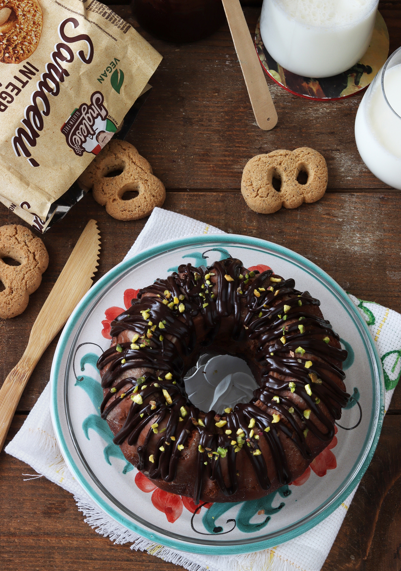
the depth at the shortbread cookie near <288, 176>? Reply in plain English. 68.4 cm or so.
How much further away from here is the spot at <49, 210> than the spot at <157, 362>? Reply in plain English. Estimated 10.5 cm.
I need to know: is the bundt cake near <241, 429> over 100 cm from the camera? no
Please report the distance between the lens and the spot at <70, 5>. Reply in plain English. I'd say 64.5 cm.
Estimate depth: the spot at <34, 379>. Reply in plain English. 66.2 cm.
